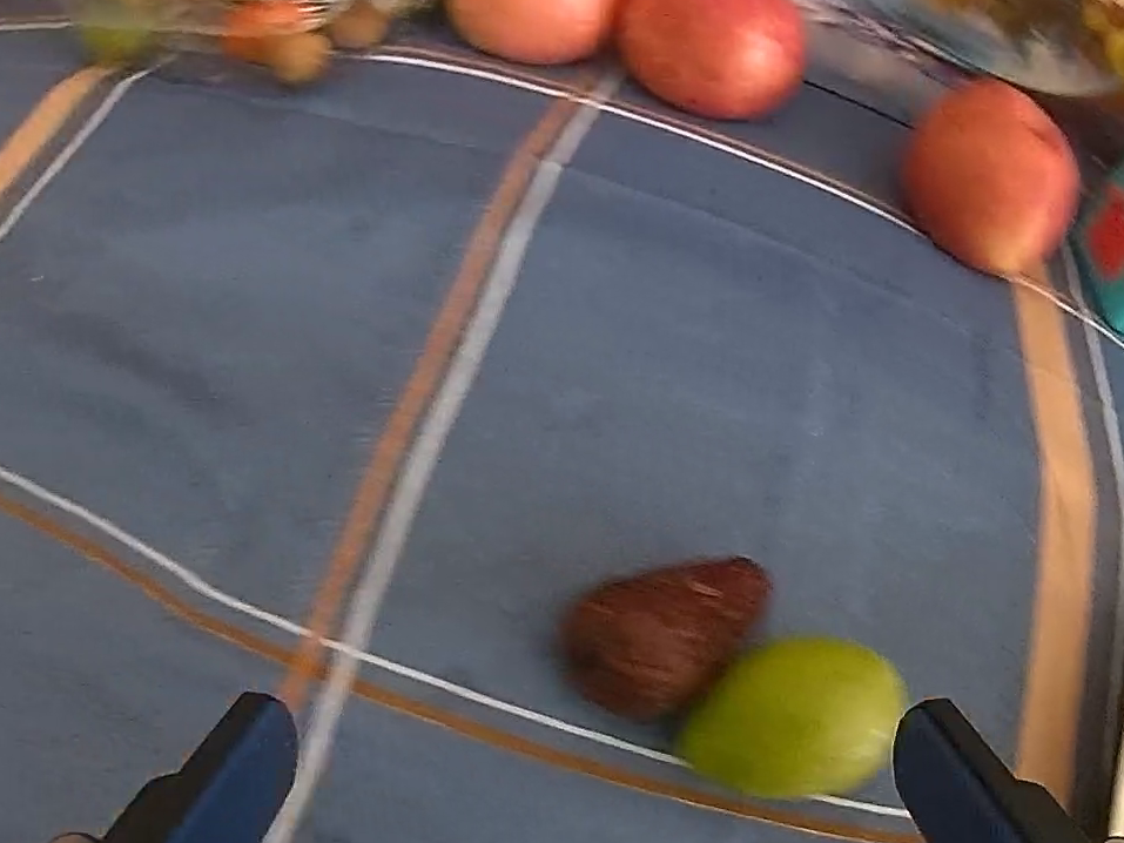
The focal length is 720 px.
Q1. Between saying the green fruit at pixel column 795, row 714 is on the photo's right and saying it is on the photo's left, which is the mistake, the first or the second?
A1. the second

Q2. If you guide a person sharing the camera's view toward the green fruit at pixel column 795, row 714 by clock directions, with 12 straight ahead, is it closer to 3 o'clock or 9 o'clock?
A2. 3 o'clock

